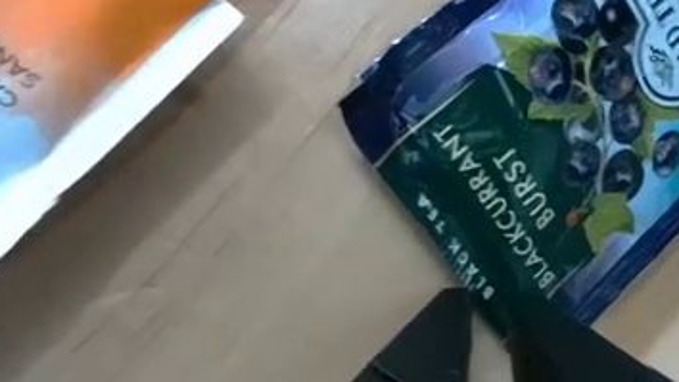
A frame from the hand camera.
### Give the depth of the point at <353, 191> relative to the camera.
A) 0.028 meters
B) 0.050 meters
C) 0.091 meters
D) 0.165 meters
C)

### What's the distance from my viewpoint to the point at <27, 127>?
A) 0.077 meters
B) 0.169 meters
A)

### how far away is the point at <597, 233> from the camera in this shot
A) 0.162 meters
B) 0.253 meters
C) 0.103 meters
C)

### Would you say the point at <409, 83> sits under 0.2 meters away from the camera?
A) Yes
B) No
A)

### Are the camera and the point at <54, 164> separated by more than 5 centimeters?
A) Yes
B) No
A)

